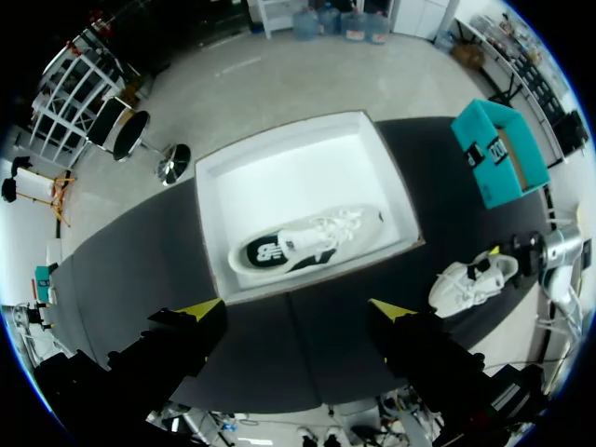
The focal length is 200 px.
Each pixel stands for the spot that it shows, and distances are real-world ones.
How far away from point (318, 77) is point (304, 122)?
4.982 feet

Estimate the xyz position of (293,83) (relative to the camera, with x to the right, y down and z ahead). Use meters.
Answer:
(-0.035, -1.259, 1.372)

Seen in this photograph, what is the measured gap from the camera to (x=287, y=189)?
42.6 cm

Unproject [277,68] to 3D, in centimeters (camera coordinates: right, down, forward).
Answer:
(-19.1, -153.9, 142.5)

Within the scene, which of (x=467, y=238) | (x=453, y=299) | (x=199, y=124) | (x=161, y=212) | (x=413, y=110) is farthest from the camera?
(x=199, y=124)

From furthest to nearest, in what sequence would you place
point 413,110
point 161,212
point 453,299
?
point 413,110
point 161,212
point 453,299

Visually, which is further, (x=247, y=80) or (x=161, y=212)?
(x=247, y=80)

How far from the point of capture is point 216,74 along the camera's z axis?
4.909 feet

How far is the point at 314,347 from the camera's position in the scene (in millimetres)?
382

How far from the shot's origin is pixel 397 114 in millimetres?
1221

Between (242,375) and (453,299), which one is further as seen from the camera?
(242,375)

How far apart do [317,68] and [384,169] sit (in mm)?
1705

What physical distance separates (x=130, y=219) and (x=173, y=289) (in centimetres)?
29.3

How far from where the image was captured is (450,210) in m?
0.390

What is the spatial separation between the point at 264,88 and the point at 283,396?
6.471 feet

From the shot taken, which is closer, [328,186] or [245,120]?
[328,186]

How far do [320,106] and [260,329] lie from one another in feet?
4.924

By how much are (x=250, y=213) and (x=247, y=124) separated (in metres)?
1.237

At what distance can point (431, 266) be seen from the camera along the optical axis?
14.94 inches

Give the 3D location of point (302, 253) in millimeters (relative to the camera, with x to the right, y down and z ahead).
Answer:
(7, 42, 320)

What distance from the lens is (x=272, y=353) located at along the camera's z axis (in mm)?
387

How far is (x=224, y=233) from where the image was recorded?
1.372 ft

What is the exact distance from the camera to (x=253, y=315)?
1.321 feet
